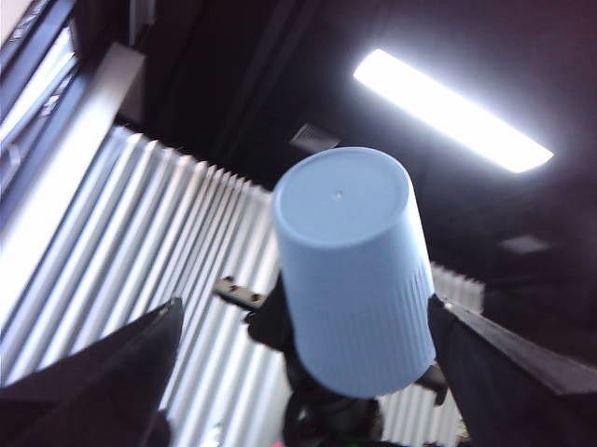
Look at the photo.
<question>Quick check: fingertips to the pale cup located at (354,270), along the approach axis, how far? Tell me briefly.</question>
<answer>Close to 0.9 in.</answer>
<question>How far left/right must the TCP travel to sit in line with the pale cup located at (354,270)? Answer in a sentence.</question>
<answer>It's 0.7 in right.</answer>
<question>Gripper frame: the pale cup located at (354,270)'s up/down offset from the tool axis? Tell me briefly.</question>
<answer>Estimate: 0.1 in up.</answer>
